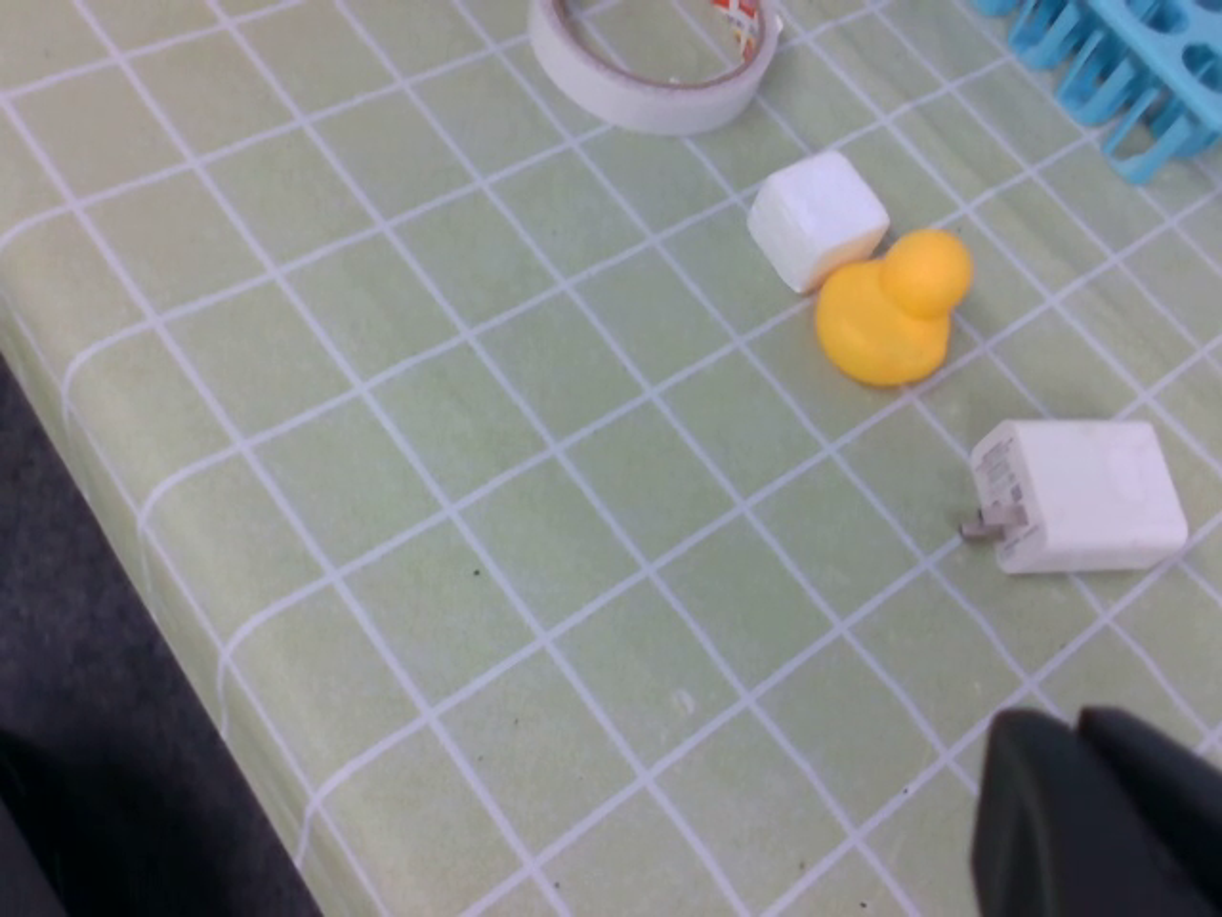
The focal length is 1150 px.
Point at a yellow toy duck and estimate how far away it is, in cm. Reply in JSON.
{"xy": [884, 310], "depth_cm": 39.7}
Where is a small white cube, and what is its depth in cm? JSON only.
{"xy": [816, 220], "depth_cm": 40.8}
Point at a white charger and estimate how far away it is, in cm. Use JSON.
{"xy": [1075, 495], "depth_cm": 37.4}
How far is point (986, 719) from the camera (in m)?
0.365
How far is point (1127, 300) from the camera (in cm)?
46.2
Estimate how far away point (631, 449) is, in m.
0.379
